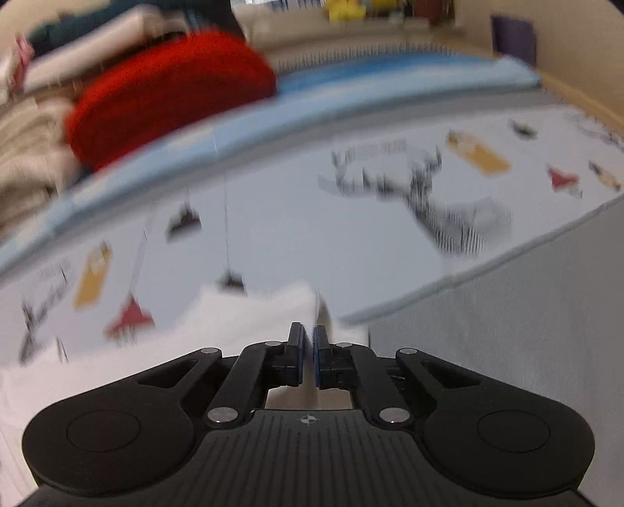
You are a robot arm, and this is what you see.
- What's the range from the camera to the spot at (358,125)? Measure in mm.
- I'd estimate 491mm.
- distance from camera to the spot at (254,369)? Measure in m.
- Around 0.079m.
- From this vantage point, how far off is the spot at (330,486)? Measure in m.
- The camera is 0.038m from the spot at (330,486).
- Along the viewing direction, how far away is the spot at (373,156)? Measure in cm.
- The spot at (373,156) sits about 40.5cm away.
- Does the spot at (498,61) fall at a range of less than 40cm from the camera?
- No.
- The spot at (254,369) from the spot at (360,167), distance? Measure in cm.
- roughly 36.3cm
